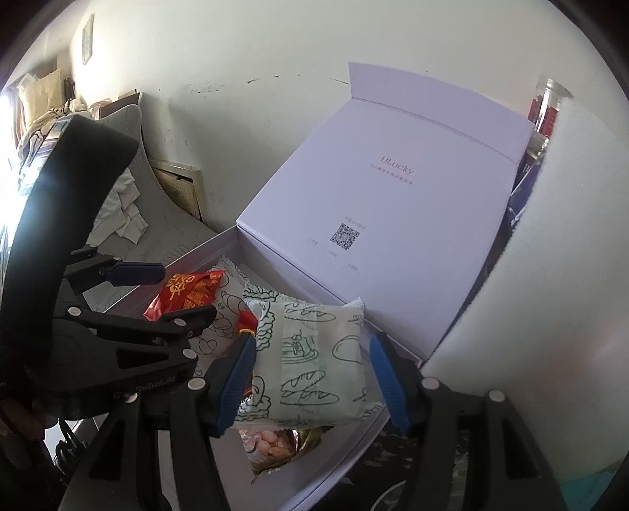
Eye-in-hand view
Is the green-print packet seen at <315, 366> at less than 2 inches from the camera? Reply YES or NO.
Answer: NO
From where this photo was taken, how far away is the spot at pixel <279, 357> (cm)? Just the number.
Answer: 12.3
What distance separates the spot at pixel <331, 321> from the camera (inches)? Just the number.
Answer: 5.7
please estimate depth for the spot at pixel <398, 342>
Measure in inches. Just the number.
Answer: 6.7
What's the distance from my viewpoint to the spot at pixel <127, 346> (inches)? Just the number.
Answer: 3.0
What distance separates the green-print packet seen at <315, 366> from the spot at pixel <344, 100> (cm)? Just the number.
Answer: 40.7
